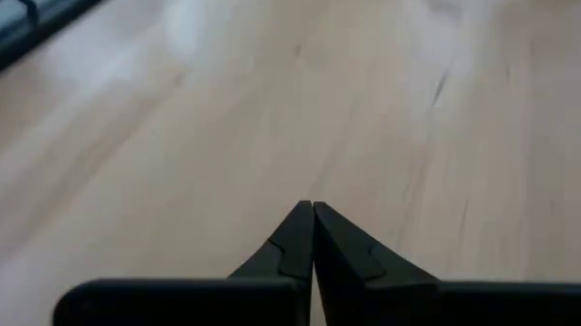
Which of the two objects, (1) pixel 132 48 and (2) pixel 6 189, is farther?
(1) pixel 132 48

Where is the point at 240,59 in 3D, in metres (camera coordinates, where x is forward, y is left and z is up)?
(0.188, 0.030, 0.062)

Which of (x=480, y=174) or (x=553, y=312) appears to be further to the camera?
(x=480, y=174)

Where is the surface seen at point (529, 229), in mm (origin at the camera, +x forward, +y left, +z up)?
(141, -107, -30)

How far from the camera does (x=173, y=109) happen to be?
0.540 ft

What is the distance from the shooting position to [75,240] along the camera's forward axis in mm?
125

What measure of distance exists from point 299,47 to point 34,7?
0.173 metres

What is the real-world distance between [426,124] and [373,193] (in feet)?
0.183

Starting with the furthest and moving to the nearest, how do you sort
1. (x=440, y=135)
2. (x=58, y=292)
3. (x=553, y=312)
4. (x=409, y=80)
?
(x=409, y=80) > (x=440, y=135) > (x=58, y=292) > (x=553, y=312)

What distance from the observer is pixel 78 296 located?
1.29 inches

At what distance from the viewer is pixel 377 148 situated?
159 millimetres

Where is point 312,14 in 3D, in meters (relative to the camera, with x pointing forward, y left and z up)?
(0.218, -0.015, 0.104)

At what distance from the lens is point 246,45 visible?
195 millimetres

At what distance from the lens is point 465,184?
151 mm

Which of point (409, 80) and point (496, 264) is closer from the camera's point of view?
point (496, 264)

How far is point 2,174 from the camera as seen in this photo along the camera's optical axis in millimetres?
138

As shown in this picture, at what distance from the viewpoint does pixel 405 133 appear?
0.544 ft

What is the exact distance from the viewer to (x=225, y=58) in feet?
0.617

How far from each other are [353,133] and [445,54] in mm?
96

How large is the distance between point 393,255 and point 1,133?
0.611 ft

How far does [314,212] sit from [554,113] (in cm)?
17.2

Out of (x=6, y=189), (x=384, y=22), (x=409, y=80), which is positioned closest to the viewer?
(x=6, y=189)

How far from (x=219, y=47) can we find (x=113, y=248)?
129 millimetres
